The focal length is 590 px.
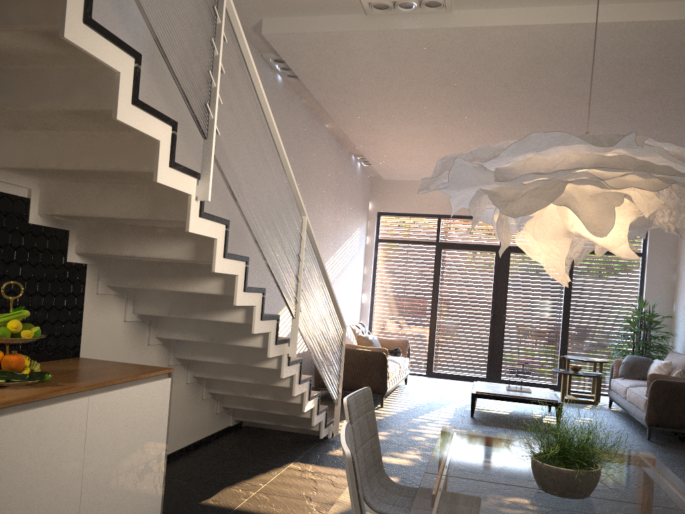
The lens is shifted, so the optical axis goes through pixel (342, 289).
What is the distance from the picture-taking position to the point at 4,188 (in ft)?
9.16

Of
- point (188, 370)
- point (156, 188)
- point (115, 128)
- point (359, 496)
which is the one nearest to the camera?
point (359, 496)

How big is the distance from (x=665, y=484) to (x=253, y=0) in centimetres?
418

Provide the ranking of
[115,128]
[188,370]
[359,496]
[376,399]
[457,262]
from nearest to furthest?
1. [359,496]
2. [115,128]
3. [188,370]
4. [376,399]
5. [457,262]

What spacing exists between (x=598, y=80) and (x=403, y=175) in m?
4.81

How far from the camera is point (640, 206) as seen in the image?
75.4 inches

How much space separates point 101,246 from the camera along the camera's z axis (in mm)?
3218

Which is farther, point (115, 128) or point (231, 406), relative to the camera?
point (231, 406)

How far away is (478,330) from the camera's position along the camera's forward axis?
1046 centimetres

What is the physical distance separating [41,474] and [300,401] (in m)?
2.61

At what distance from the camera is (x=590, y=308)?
10028 millimetres

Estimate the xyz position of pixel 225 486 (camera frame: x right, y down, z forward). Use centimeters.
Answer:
(-80, 133, 402)

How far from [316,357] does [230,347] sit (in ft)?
2.44

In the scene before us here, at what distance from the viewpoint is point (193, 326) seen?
4.04m

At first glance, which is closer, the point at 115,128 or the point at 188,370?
the point at 115,128

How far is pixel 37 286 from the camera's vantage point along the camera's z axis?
301 cm

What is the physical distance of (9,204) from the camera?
2.80 m

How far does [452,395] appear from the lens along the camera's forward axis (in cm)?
872

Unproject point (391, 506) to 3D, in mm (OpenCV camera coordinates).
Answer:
(213, 943, 2570)

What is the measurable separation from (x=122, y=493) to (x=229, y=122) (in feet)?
6.15

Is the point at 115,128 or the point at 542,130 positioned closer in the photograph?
the point at 115,128

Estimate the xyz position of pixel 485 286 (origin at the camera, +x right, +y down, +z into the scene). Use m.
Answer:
(2.53, -0.06, 10.46)

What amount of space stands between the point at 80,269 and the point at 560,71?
13.8 ft
